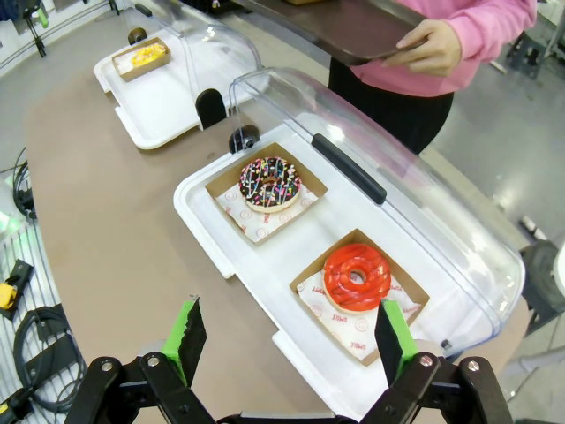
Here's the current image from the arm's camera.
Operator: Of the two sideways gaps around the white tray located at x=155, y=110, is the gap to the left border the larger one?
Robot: No.
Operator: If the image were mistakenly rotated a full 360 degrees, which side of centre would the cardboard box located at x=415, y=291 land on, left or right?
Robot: Right.
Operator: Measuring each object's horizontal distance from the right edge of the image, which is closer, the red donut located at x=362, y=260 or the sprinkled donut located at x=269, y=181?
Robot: The red donut.
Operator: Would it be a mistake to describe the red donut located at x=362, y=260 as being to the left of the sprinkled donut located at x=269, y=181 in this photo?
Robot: Yes.
